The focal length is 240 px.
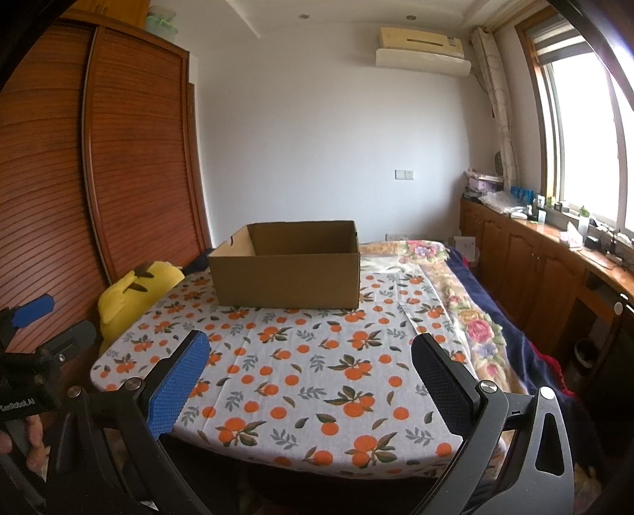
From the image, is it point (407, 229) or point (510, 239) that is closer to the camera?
point (510, 239)

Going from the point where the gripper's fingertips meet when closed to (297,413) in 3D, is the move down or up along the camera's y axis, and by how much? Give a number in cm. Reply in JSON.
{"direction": "down", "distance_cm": 15.7}

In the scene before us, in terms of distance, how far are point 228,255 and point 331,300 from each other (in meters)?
0.26

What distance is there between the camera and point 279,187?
2.19 m

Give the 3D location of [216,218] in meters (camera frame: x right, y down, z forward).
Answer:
(-0.994, -0.461, 2.401)

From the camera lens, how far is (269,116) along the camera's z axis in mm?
1920

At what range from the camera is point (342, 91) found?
1746mm

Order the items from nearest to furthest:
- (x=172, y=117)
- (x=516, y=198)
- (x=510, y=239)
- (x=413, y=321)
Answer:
(x=413, y=321)
(x=172, y=117)
(x=510, y=239)
(x=516, y=198)

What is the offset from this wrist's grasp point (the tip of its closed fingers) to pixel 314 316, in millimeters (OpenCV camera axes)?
(7, 69, 340)

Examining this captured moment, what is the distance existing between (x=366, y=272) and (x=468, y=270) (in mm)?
852

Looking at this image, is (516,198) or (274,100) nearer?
(516,198)

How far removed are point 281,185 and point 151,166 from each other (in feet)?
4.57

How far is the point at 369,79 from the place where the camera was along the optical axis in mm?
1663

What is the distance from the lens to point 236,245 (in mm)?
597

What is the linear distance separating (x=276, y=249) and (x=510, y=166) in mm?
1999

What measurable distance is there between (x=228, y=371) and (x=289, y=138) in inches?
82.30

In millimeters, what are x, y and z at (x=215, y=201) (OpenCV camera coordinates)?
(-979, -628, 2324)

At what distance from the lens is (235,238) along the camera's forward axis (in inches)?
23.41

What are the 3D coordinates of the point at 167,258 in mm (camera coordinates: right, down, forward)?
(-714, -20, 1070)

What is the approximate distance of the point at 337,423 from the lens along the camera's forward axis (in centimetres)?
25.2

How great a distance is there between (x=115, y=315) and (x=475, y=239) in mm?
2350

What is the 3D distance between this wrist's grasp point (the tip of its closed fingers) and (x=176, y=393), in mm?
78

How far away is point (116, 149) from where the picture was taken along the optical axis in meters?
0.67

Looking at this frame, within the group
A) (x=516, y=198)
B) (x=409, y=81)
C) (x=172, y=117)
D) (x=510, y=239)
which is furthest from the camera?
(x=409, y=81)

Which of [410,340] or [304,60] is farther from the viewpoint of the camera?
[304,60]

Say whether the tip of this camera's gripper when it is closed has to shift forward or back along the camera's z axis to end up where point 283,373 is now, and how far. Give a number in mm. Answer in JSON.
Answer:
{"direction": "forward", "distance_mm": 207}

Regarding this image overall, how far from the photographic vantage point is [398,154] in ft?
6.28
